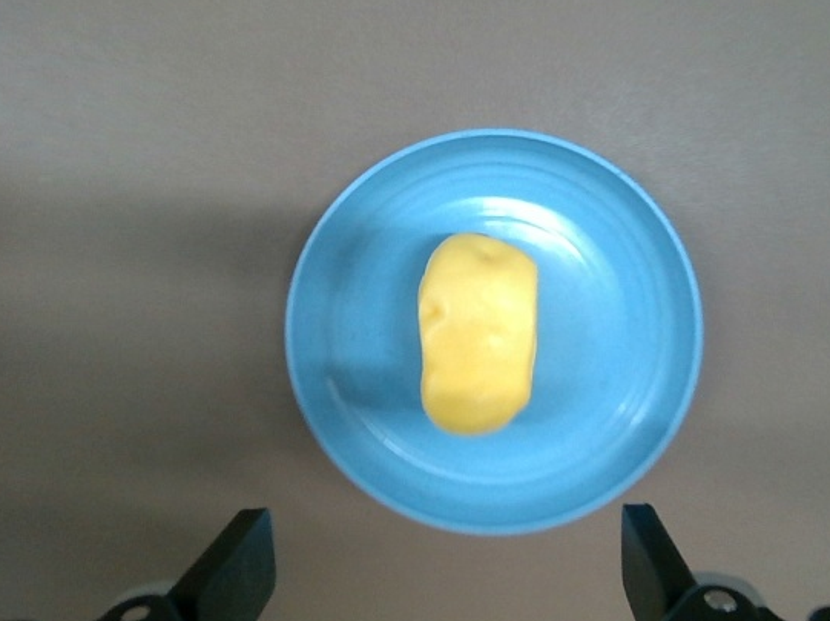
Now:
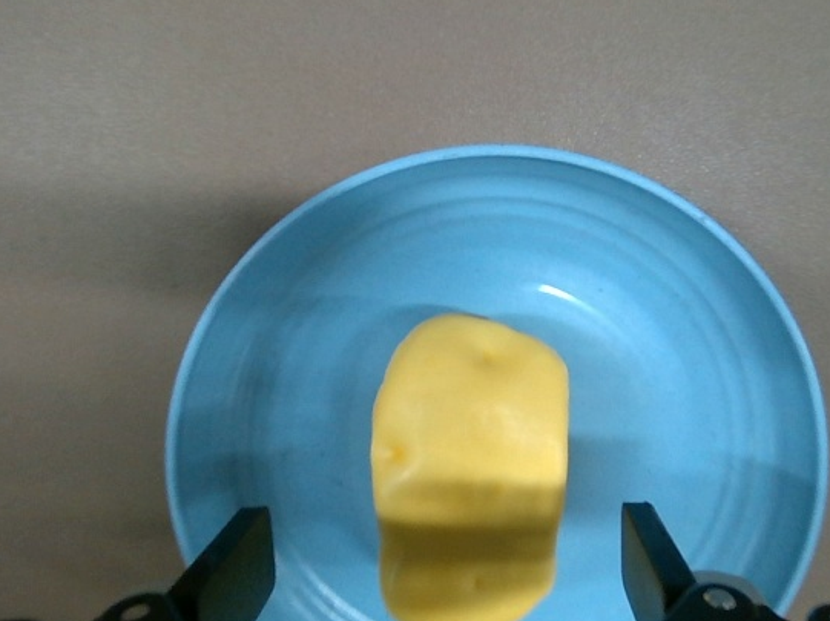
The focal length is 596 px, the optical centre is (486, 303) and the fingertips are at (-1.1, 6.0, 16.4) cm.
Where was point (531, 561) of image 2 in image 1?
[516, 377]
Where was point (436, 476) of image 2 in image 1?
[459, 323]
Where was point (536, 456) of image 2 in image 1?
[517, 313]
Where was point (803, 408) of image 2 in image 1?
[687, 297]
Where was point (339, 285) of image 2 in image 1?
[392, 220]
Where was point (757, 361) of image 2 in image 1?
[660, 268]
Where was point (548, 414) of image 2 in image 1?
[524, 290]
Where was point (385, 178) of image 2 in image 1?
[422, 151]
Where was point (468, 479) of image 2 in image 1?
[477, 325]
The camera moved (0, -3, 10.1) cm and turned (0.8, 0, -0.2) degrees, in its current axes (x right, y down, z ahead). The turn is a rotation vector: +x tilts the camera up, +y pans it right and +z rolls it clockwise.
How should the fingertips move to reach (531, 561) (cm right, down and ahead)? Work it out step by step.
In image 1: (516, 377)
Lens distortion: small
Without the rotation = (516, 377) rotated by (-0.8, 0, 0.2) degrees = (516, 386)
Parallax in y = 386 - 561 = -175 px
Pixels from centre = 386 - 303 = 83 px
Depth = (focal length × move down - pixels from centre × move ahead) / parallax = (596 × (-3) - 83 × 10.1) / (-175) = (-1788 - 838.3) / (-175) = -2626.3 / (-175) = 15.0 cm
Right of the camera = (x - centre x) × depth / focal length = (531 - 486) × 15.0 / 596 = 1.1 cm
Down from the camera = (y - centre y) × depth / focal length = (561 - 303) × 15.0 / 596 = 6.5 cm
From the fingertips = (right, down, depth) - fingertips = (1.1, 6.5, 15.0) - (-1.1, 6.0, 16.4) = (2.2, 0.5, -1.4) cm
Between the fingers? maybe
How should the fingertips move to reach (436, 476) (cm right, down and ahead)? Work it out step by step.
In image 1: (459, 323)
Lens distortion: small
Without the rotation = (459, 323) rotated by (-0.8, 0, 0.2) degrees = (459, 331)
Parallax in y = 331 - 476 = -145 px
Pixels from centre = 331 - 303 = 28 px
Depth = (focal length × move down - pixels from centre × move ahead) / parallax = (596 × (-3) - 28 × 10.1) / (-145) = (-1788 - 282.8) / (-145) = -2070.8 / (-145) = 14.3 cm
Right of the camera = (x - centre x) × depth / focal length = (436 - 486) × 14.3 / 596 = -1.2 cm
Down from the camera = (y - centre y) × depth / focal length = (476 - 303) × 14.3 / 596 = 4.2 cm
From the fingertips = (right, down, depth) - fingertips = (-1.2, 4.2, 14.3) - (-1.1, 6.0, 16.4) = (-0.1, -1.8, -2.1) cm
Between the fingers? no
